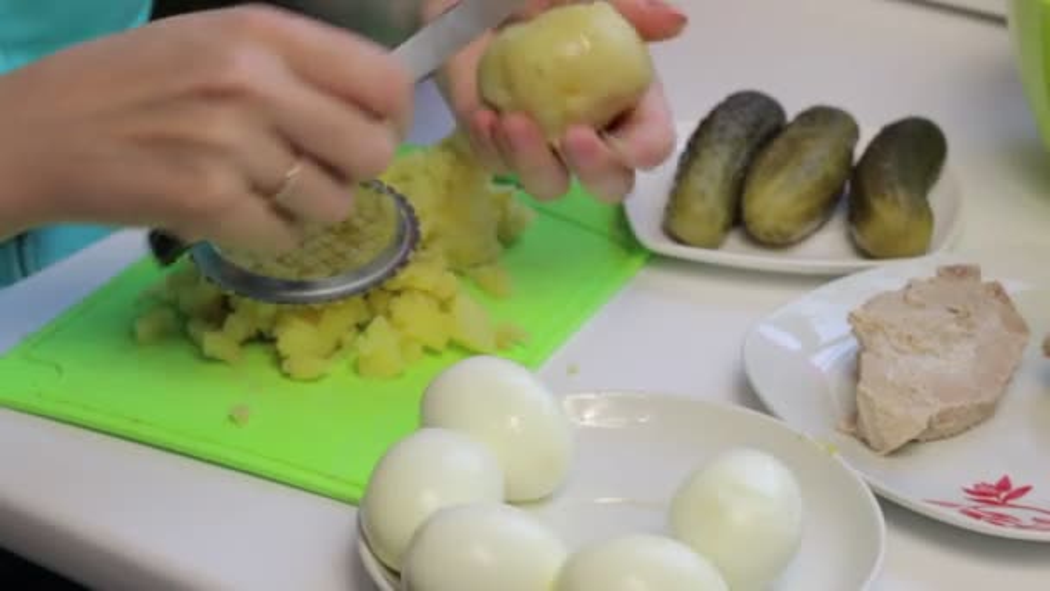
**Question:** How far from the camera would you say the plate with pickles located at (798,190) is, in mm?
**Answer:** 1031

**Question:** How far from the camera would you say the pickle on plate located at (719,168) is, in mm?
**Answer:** 1043

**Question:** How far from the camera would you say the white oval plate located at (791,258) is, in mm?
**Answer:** 1022

